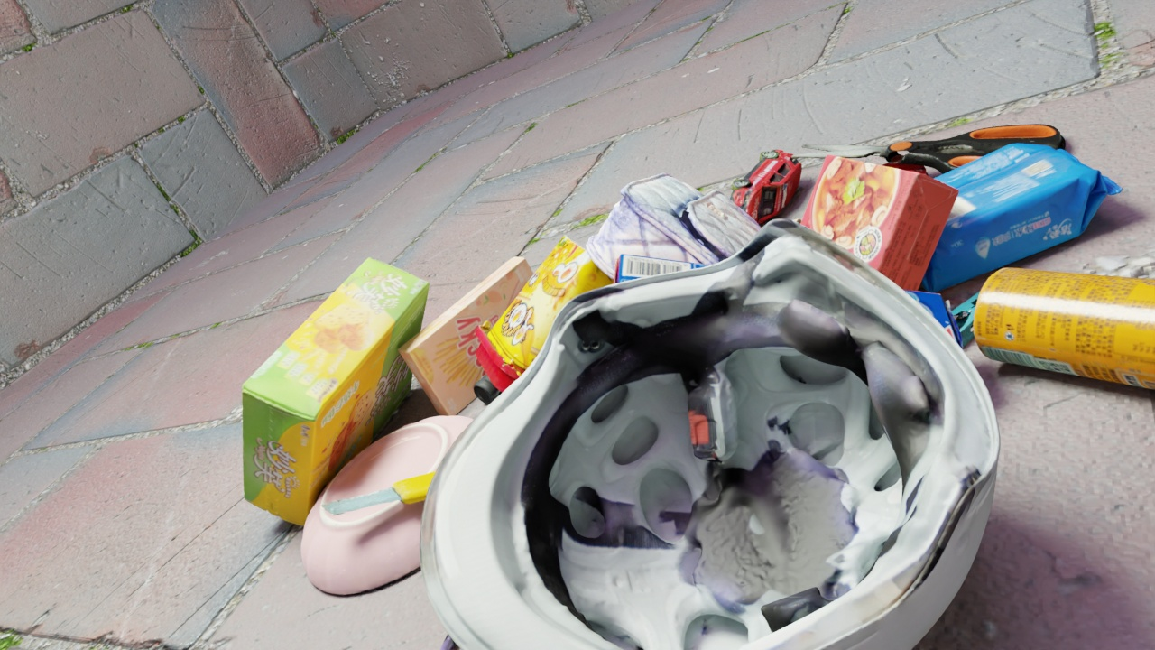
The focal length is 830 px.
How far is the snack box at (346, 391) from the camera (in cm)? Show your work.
Edges: (427, 282), (245, 498)
Real span ≈ 26.4 cm
Span in the image = sqrt((427 - 245)^2 + (498 - 282)^2) = 282 px
Distance = focal length * real span / span in the image = 830 * 26.4 / 282 = 77.7 cm
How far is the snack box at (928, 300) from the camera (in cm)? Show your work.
Edges: (618, 258), (955, 320)
Real span ≈ 21.1 cm
Span in the image = sqrt((955 - 618)^2 + (320 - 258)^2) = 343 px
Distance = focal length * real span / span in the image = 830 * 21.1 / 343 = 51.1 cm
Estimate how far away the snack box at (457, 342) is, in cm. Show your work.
Edges: (411, 371), (532, 271)
Real span ≈ 15.5 cm
Span in the image = sqrt((532 - 411)^2 + (371 - 271)^2) = 157 px
Distance = focal length * real span / span in the image = 830 * 15.5 / 157 = 81.9 cm
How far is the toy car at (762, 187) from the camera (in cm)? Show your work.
Edges: (795, 157), (744, 211)
Real span ≈ 7.5 cm
Span in the image = sqrt((795 - 744)^2 + (211 - 157)^2) = 74 px
Distance = focal length * real span / span in the image = 830 * 7.5 / 74 = 84.1 cm
